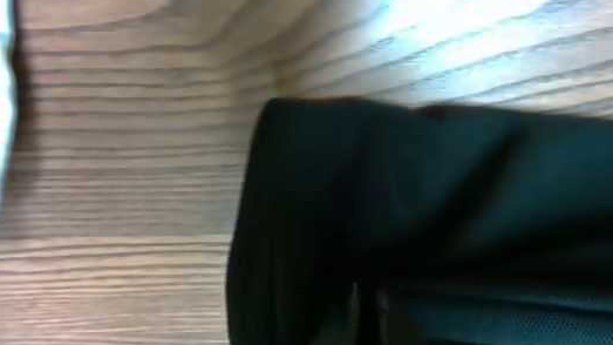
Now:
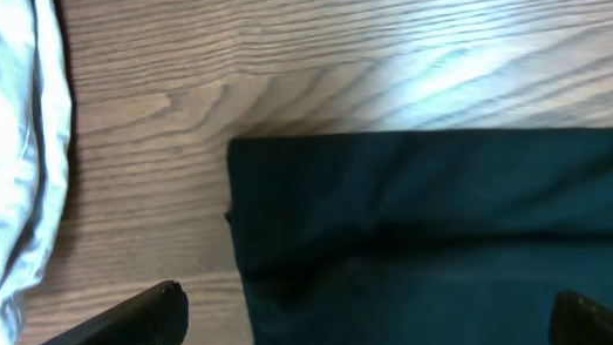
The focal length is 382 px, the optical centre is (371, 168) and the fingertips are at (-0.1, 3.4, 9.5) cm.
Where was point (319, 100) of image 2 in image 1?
[395, 28]
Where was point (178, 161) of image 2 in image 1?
[180, 90]
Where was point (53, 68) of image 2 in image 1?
out of view
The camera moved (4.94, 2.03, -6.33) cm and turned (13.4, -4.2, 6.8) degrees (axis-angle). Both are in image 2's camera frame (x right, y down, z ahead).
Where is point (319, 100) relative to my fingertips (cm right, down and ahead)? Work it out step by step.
Same point in image 1: (395, 28)
Lens distortion: small
Without the rotation = (395, 28) rotated by (-13.4, 4.2, -6.8) degrees = (410, 119)
Shift in x = 410 - 319 = 91 px
Pixels from centre = 410 - 371 = 39 px
Depth = (focal length · move right - pixels from centre · move ahead) / shift = (382 · 4.94 - 39 · (-6.33)) / 91 = (1887.08 - (-246.87)) / 91 = 2133.95 / 91 = 23.4 cm
Right of the camera = (x - centre x) · depth / focal length = (319 - 371) · 23.4 / 382 = -3.2 cm
Down from the camera = (y - centre y) · depth / focal length = (100 - 168) · 23.4 / 382 = -4.2 cm
From the fingertips = (right, down, depth) - fingertips = (-3.2, -4.2, 23.4) - (-0.1, 3.4, 9.5) = (-3.1, -7.6, 13.9) cm
Is that point where the fingertips would close? no
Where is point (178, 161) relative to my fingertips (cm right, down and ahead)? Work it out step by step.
Same point in image 1: (180, 90)
Lens distortion: small
Without the rotation = (180, 90) rotated by (-13.4, 4.2, -6.8) degrees = (214, 202)
Shift in y = 202 - 161 = 41 px
Pixels from centre = 202 - 168 = 34 px
Depth = (focal length · move down - pixels from centre · move ahead) / shift = (382 · 2.03 - 34 · (-6.33)) / 41 = (775.46 - (-215.22)) / 41 = 990.68 / 41 = 24.2 cm
Right of the camera = (x - centre x) · depth / focal length = (178 - 371) · 24.2 / 382 = -12.2 cm
Down from the camera = (y - centre y) · depth / focal length = (161 - 168) · 24.2 / 382 = -0.4 cm
From the fingertips = (right, down, depth) - fingertips = (-12.2, -0.4, 24.2) - (-0.1, 3.4, 9.5) = (-12.1, -3.8, 14.7) cm
Is that point where the fingertips would close? no
